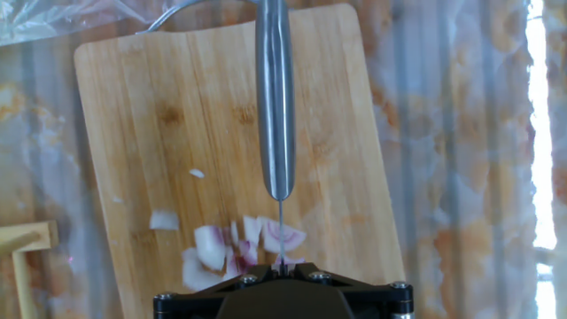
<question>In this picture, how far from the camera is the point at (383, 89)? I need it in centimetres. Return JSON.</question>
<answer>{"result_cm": 35.7}</answer>
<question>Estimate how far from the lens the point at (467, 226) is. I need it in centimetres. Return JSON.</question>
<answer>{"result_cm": 36.5}</answer>
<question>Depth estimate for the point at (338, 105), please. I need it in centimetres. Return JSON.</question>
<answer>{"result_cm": 33.8}</answer>
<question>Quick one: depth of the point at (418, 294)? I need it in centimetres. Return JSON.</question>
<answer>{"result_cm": 36.3}</answer>
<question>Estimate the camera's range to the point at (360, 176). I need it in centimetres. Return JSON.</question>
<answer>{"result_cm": 34.0}</answer>
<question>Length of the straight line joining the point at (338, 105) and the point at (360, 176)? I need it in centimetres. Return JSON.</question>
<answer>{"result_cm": 6.3}</answer>
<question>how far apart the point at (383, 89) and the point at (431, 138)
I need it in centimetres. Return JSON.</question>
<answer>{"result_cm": 6.2}</answer>
